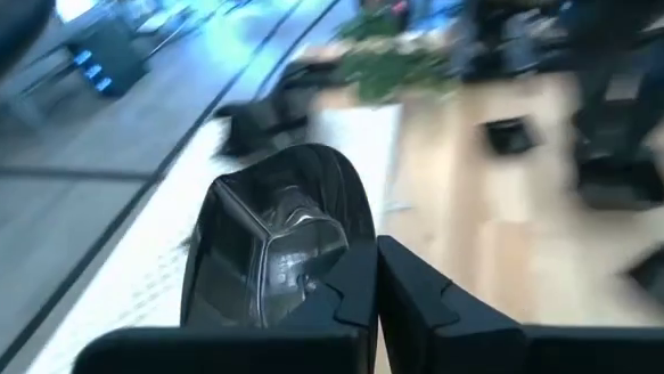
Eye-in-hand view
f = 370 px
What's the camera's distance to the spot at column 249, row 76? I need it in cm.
281.0 centimeters.

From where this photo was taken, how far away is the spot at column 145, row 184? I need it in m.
It's about 2.141 meters away.

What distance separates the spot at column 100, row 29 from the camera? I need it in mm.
That's 3056 millimeters.

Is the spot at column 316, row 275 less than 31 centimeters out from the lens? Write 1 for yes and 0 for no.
1

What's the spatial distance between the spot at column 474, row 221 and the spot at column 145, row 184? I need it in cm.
Looks like 213.1 centimeters.

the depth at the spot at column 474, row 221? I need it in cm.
The camera is 40.0 centimeters from the spot at column 474, row 221.

